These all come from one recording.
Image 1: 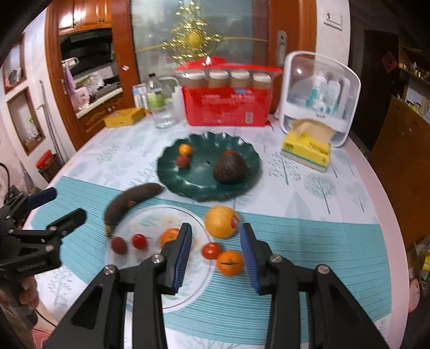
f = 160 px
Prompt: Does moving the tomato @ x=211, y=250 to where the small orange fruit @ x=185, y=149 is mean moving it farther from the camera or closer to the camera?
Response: farther

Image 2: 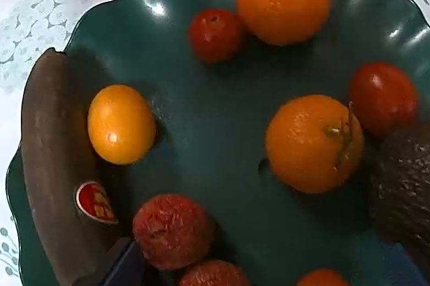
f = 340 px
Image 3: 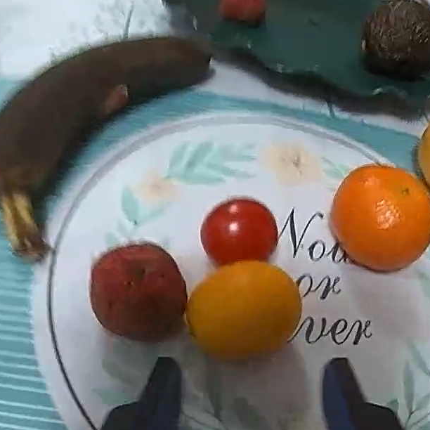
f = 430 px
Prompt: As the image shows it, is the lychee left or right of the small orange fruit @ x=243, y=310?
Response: left

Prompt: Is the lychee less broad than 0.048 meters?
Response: yep

